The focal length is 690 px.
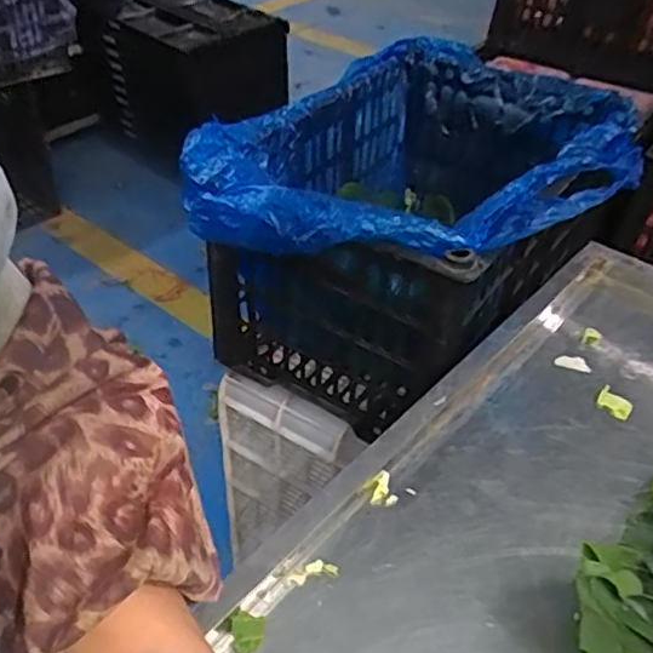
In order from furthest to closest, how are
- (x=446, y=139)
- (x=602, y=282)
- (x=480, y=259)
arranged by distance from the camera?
(x=446, y=139) > (x=602, y=282) > (x=480, y=259)

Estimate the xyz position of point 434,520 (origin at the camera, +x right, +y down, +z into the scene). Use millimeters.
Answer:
(76, 137, 482)

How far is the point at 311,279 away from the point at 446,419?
0.862 ft

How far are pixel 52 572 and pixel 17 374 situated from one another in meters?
0.086

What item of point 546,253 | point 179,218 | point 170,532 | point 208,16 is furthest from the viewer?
point 179,218

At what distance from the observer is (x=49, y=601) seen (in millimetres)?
272

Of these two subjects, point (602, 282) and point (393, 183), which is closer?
point (602, 282)

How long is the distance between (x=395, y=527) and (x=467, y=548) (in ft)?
0.164

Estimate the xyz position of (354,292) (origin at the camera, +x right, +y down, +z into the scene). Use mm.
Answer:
(28, -34, 725)

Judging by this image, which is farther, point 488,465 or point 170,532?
point 488,465

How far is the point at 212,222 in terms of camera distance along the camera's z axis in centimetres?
71.5

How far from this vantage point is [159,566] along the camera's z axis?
0.898 feet

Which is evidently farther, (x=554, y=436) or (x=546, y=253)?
(x=546, y=253)

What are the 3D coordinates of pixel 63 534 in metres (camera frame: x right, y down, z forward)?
(-0.113, 0.090, 0.285)

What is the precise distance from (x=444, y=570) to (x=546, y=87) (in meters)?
0.677

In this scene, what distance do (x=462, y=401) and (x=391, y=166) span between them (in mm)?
589

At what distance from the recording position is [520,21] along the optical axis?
5.153 feet

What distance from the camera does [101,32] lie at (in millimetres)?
2164

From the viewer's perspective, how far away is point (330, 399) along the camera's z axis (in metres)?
0.859

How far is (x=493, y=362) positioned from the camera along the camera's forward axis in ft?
1.933

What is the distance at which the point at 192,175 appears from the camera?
740 mm

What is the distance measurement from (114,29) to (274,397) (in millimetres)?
1669

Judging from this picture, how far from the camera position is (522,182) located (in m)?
0.736
